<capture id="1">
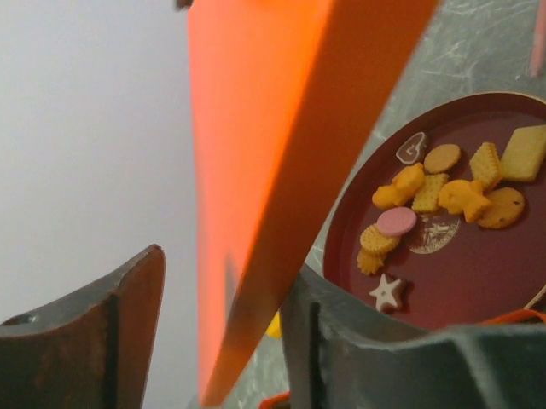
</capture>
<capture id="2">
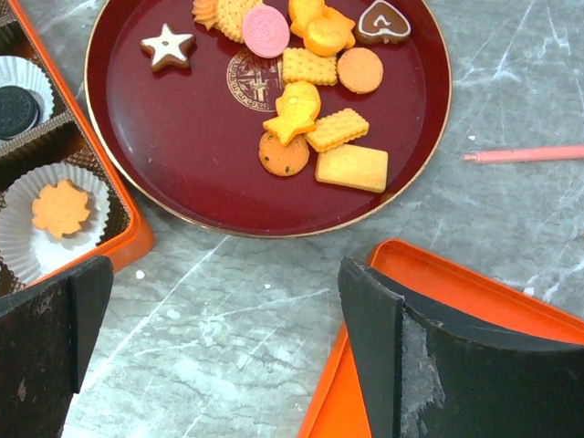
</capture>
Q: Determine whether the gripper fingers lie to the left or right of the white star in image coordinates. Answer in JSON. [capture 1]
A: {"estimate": "left"}
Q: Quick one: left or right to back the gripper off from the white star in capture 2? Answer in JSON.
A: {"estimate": "right"}
